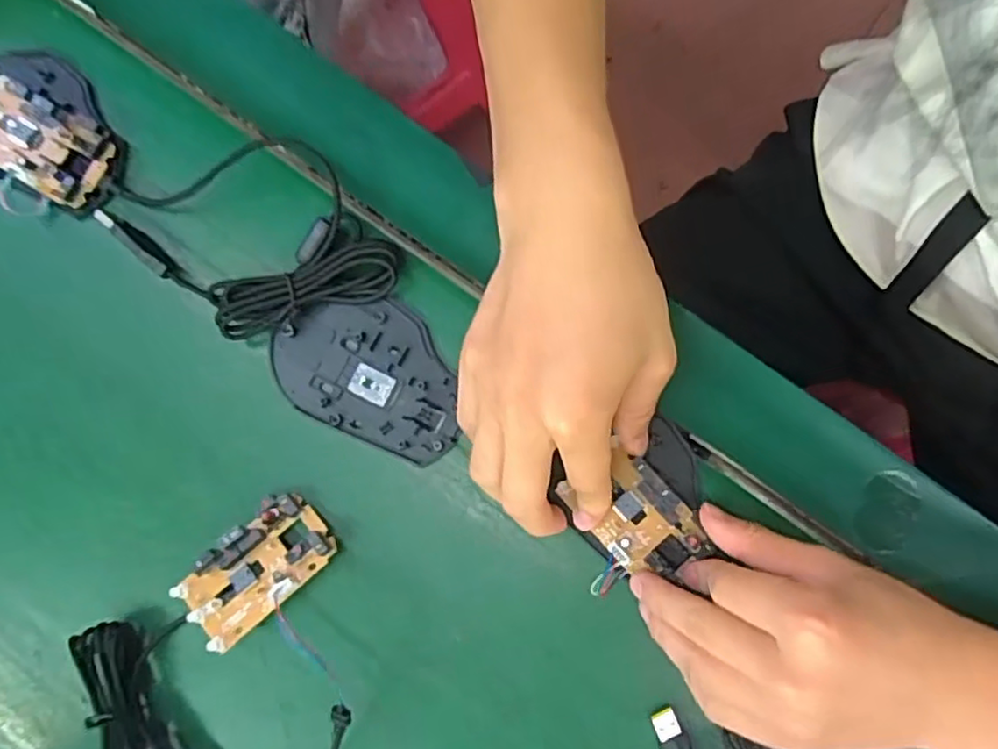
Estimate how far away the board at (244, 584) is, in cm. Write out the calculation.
Endpoints: (188, 622), (319, 513)
Physical size ≈ 8.9 cm
Size in pixels = √((319 - 188)² + (622 - 513)²) = 170 px
Focal length ≈ 670 px
Distance from the camera = focal length × physical size / size in pixels = 670 × 8.9 / 170 = 35.1 cm
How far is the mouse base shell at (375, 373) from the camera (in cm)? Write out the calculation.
Endpoints: (274, 378), (455, 378)
Physical size ≈ 9.7 cm
Size in pixels = 455 - 274 = 181 px
Distance from the camera = focal length × physical size / size in pixels = 670 × 9.7 / 181 = 35.9 cm
